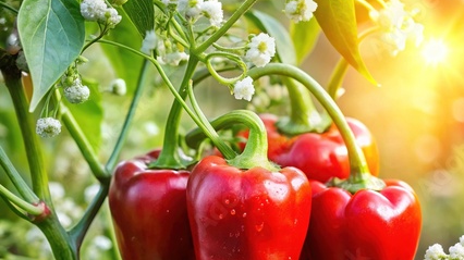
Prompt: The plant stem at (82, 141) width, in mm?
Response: I'd say 7 mm.

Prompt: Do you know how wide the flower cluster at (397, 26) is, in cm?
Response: Around 2.6 cm across.

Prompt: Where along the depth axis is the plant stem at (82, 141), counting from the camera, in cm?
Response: About 66.5 cm from the camera.

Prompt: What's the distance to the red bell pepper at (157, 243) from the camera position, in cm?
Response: Estimated at 64.6 cm.

